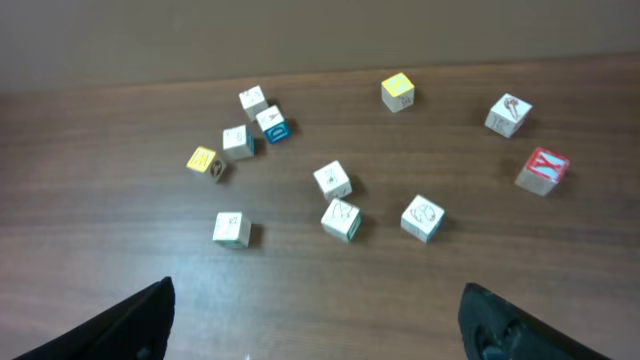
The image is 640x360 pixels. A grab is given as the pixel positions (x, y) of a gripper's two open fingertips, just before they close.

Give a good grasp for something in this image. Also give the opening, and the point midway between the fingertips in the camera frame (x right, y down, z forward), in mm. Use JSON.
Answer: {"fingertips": [[399, 208], [445, 237]], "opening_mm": 53, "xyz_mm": [106, 44, 328]}

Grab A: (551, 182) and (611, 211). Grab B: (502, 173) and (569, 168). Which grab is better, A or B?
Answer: B

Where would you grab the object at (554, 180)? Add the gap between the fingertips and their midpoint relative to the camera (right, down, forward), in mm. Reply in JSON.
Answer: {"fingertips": [[511, 164], [566, 188]], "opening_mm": 52, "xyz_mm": [224, -4, 326]}

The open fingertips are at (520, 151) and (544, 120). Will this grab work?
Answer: No

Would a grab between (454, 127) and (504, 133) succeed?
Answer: No

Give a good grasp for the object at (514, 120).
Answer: [[474, 106], [534, 143]]

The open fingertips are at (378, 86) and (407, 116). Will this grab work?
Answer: Yes

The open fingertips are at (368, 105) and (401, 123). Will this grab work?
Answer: No

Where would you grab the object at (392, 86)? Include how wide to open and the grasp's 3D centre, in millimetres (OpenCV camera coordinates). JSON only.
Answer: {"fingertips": [[379, 106], [415, 89]], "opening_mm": 51, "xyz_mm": [102, -103, 409]}

